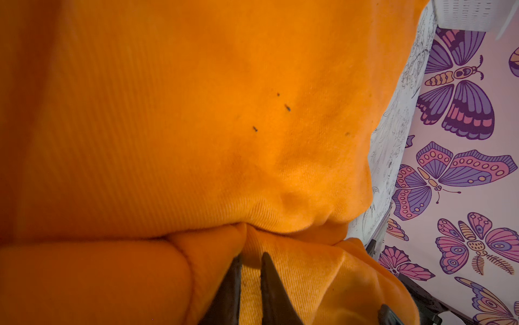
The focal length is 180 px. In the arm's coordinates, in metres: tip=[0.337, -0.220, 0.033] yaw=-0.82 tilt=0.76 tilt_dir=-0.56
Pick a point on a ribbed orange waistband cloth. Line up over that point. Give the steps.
Ribbed orange waistband cloth: pixel (190, 119)
Going straight down, the gripper lands at: (251, 262)
Error right in the picture ≈ -0.022 m
Error up in the picture ≈ 0.069 m
Picture right, in the arm's axes = (cos(yaw), sin(yaw)) = (cos(-0.82), sin(-0.82)) = (0.682, -0.731)
Picture up, in the arm's axes = (-sin(yaw), cos(yaw)) = (0.731, 0.682)
Move = error right × picture right + error up × picture up = -0.022 × (0.682, -0.731) + 0.069 × (0.731, 0.682) = (0.035, 0.063) m
Goal = tip + move = (0.337, -0.220) + (0.035, 0.063) = (0.372, -0.157) m
Length of the move = √(0.035² + 0.063²) = 0.072 m
Lined up before the move (within 0.02 m)? 0.072 ≥ 0.02, so no
